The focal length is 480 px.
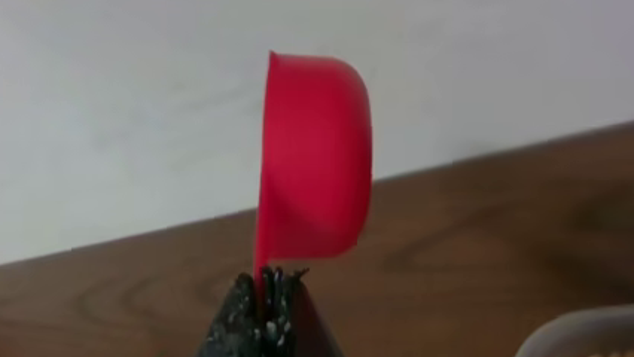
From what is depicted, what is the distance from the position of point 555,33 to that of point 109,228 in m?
0.548

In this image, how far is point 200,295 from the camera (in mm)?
473

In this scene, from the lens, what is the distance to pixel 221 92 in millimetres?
450

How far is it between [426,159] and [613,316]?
0.249 metres

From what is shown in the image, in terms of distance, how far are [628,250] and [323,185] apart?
0.972 feet

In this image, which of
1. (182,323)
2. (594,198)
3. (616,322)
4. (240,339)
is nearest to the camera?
(240,339)

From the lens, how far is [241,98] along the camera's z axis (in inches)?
17.74

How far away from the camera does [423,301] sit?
1.179 ft

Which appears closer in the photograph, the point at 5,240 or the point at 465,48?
the point at 465,48

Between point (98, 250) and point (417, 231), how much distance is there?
1.468 ft

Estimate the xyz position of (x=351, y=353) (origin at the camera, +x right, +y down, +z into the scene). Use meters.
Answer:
(0.023, 0.123, 0.352)

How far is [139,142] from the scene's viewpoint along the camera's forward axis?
512 mm

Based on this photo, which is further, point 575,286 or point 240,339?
point 575,286

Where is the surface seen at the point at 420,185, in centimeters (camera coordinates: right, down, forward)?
(9.2, 0.5, 45.2)

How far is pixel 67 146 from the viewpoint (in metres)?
0.538

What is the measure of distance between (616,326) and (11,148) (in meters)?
0.618

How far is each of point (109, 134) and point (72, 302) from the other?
22.4 centimetres

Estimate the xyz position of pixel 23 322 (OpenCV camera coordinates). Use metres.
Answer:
(-0.380, 0.187, 0.590)

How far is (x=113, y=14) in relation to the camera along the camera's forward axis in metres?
0.414

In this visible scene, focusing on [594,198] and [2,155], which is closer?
[594,198]

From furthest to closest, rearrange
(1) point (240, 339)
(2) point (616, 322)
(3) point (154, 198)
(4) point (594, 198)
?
(3) point (154, 198), (4) point (594, 198), (2) point (616, 322), (1) point (240, 339)

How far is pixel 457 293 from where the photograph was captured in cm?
35.2

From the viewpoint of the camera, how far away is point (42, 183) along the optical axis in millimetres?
592
